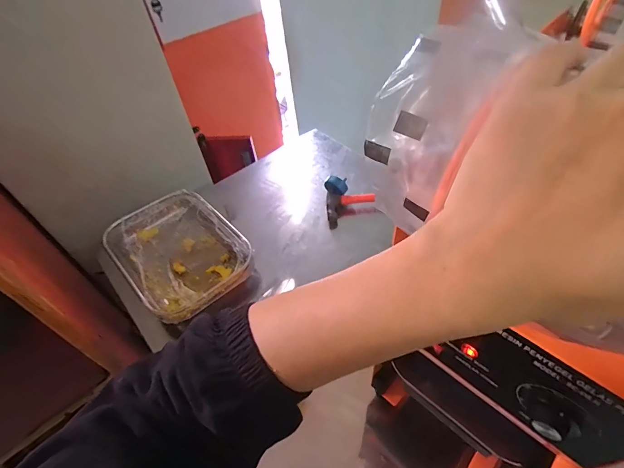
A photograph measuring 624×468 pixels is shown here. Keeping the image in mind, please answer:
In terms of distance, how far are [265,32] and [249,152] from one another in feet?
1.683

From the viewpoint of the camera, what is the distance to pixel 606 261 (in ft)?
0.361

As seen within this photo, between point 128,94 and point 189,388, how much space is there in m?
0.757

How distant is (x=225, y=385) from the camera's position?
187mm

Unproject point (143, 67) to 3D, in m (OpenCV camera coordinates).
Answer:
(-0.365, -0.361, 0.793)

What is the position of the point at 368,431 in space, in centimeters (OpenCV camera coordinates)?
(11.6, 41.0, 73.2)

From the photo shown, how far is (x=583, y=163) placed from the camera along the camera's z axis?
0.113 m

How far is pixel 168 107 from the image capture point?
95.5cm

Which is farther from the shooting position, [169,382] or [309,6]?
[309,6]

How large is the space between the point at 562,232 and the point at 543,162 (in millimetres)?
25

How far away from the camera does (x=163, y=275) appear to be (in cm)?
75.4

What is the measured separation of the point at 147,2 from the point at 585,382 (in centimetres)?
110.7

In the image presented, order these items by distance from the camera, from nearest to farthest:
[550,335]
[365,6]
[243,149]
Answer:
[550,335], [243,149], [365,6]

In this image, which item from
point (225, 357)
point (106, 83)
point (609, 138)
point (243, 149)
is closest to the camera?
point (609, 138)

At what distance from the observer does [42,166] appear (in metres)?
0.702

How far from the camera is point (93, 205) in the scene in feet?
3.214

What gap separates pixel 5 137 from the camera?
52.7 centimetres

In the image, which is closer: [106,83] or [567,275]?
[567,275]

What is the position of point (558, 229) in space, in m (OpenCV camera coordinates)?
(0.083, -0.001, 0.115)

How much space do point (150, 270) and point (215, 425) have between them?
2.068 feet

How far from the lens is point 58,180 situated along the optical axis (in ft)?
2.590

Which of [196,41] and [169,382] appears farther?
[196,41]
